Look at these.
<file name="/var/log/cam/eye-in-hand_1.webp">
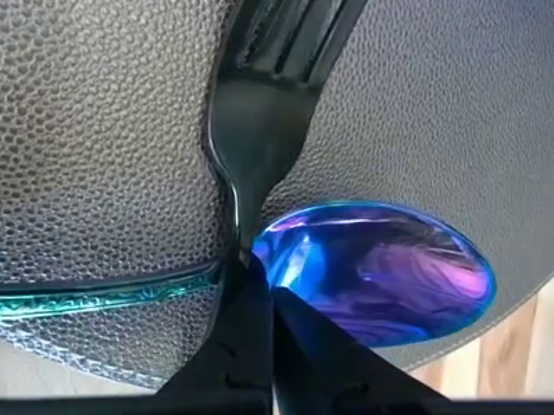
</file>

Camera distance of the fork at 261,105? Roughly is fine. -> 10 cm
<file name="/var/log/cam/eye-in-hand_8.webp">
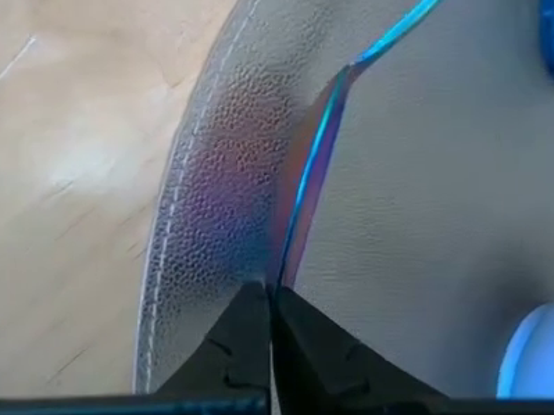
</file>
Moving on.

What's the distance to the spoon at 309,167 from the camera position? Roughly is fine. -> 13 cm
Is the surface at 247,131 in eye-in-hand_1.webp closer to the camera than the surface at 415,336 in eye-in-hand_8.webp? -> Yes
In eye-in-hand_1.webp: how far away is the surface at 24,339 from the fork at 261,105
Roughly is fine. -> 7 cm
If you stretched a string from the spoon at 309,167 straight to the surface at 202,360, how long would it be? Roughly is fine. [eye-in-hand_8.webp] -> 7 cm
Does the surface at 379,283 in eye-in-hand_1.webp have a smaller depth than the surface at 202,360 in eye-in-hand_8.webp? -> No
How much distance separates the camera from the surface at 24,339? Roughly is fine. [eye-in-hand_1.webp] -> 8 cm
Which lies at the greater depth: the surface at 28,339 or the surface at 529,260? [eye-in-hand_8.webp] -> The surface at 529,260
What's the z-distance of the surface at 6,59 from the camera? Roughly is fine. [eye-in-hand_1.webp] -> 7 cm
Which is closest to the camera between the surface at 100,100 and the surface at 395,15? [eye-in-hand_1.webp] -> The surface at 100,100
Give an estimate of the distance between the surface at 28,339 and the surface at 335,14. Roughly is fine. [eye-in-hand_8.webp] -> 11 cm
